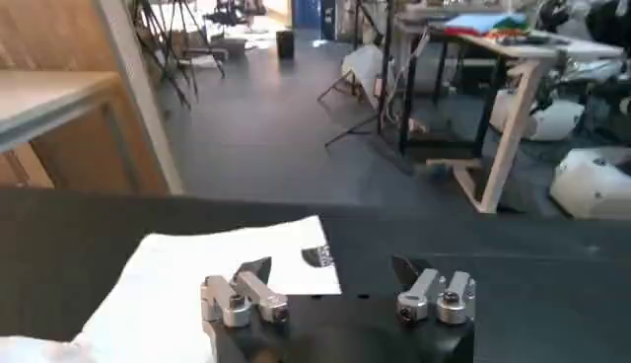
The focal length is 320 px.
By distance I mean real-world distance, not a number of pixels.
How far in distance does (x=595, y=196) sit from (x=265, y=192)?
1.603 m

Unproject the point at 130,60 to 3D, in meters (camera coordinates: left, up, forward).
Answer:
(0.481, 0.320, 0.817)

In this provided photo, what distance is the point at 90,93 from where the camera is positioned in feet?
2.688

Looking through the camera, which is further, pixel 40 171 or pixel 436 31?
pixel 436 31

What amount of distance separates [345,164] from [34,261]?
1838mm

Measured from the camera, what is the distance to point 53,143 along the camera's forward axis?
104.5cm

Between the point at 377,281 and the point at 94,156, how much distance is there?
3.676 feet

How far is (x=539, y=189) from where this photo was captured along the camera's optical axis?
1.794 metres

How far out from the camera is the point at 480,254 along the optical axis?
0.297 metres

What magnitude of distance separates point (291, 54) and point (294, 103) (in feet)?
6.882

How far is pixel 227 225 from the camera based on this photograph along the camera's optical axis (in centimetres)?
34.1

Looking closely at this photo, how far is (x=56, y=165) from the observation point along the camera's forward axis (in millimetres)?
1103

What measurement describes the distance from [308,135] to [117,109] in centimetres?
163.5

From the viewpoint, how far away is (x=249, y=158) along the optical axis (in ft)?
7.197

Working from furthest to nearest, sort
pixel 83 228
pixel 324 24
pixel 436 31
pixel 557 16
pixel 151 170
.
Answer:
pixel 324 24
pixel 557 16
pixel 436 31
pixel 151 170
pixel 83 228

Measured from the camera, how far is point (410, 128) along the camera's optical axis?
2439 mm

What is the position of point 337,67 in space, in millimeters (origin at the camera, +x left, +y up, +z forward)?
(-266, 1576, 4299)

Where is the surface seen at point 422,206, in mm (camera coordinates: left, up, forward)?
(-541, -110, 1661)

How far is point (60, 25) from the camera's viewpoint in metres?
1.052

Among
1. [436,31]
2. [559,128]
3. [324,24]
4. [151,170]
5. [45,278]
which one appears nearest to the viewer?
[45,278]

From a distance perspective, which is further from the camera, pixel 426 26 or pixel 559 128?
pixel 559 128

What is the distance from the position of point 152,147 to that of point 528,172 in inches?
81.14

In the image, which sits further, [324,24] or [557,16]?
[324,24]
